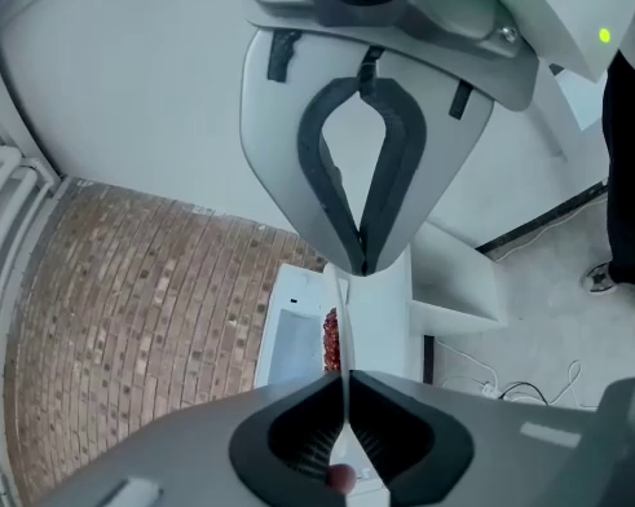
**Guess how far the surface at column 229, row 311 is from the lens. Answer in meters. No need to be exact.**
0.82 meters

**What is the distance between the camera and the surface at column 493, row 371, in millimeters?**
561 millimeters

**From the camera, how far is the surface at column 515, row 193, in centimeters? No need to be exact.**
51 centimeters

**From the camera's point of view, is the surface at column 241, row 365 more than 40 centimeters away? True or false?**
true

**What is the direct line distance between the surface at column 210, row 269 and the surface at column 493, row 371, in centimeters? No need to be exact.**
140 centimeters

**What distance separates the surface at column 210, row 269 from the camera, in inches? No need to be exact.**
34 inches

